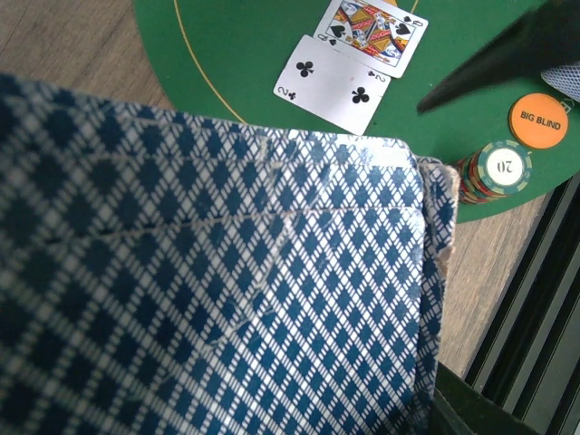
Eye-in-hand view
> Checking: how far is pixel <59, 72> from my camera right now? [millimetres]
307 millimetres
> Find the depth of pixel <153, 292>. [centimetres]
4.0 centimetres
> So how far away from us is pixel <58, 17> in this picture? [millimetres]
312 millimetres
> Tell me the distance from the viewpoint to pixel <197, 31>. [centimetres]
30.9 centimetres
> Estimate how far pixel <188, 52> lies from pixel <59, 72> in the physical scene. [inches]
4.5 inches
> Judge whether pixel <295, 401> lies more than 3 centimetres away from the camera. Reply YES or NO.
YES
